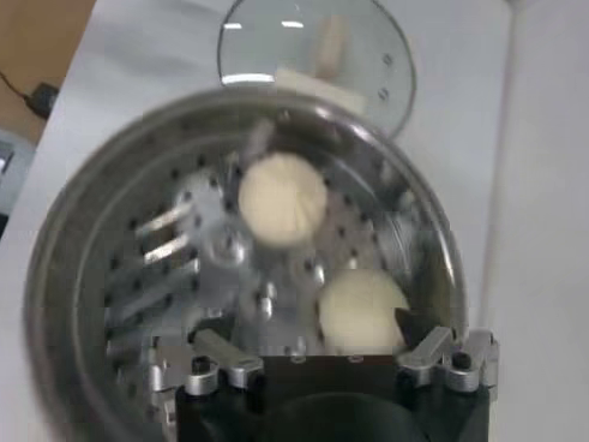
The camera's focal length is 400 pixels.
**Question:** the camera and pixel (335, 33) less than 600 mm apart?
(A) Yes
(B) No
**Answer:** (A) Yes

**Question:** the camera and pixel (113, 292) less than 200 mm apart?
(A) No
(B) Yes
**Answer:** (A) No

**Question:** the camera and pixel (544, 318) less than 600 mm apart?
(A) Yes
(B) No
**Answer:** (A) Yes

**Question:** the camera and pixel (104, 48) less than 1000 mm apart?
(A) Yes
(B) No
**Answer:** (A) Yes

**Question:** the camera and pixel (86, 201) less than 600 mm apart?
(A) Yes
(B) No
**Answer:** (A) Yes

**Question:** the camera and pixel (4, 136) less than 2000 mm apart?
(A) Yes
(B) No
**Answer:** (A) Yes

